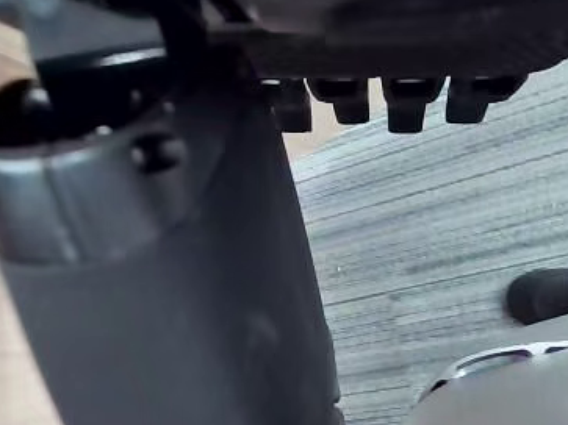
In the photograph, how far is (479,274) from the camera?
55.5cm

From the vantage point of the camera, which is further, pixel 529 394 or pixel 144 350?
pixel 529 394

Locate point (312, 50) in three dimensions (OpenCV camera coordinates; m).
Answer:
(0.004, -0.025, 0.070)

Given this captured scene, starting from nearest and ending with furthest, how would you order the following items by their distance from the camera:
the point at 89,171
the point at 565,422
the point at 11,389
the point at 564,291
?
the point at 89,171
the point at 565,422
the point at 564,291
the point at 11,389

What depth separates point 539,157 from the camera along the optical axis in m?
0.533

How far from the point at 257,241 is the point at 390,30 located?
3.3 centimetres

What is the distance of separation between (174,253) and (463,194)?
57.0cm

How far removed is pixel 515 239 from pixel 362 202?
0.198 meters

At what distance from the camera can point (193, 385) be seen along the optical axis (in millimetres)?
60

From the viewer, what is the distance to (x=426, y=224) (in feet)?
1.931

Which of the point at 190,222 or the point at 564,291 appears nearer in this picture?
the point at 190,222

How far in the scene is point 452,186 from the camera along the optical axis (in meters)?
0.577

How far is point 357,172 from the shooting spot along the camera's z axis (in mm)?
637

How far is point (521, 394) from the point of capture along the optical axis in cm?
10.4

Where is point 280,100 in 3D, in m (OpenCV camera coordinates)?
(0.000, -0.026, 0.109)

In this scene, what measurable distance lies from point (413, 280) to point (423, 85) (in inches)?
19.85

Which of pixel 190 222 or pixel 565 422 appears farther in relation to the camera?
pixel 565 422

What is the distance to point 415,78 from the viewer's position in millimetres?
99

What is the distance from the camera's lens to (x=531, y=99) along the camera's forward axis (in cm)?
54.1

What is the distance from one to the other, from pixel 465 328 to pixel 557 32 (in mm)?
551

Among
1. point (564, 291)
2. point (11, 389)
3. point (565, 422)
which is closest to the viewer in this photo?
point (565, 422)

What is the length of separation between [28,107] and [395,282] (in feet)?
1.908

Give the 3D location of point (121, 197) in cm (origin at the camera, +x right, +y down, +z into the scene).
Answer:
(-1.6, -0.2, 4.9)
